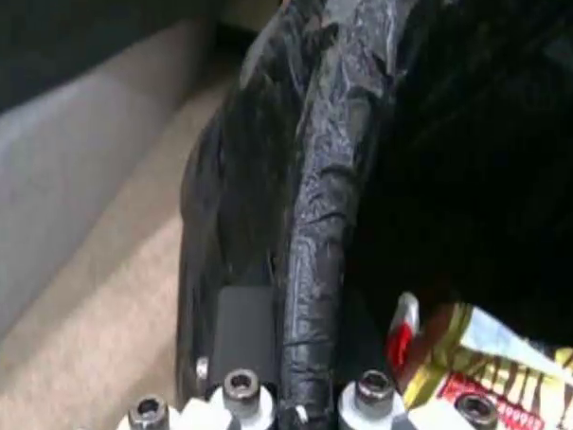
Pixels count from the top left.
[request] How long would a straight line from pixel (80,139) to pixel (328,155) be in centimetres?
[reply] 52.8 centimetres
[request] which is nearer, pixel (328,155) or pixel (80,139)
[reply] pixel (328,155)
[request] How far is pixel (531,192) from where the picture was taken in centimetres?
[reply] 21.7 centimetres
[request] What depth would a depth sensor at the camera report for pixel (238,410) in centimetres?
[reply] 9.1 centimetres
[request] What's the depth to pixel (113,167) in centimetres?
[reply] 65.7 centimetres
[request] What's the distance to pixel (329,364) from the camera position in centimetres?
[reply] 9.3 centimetres
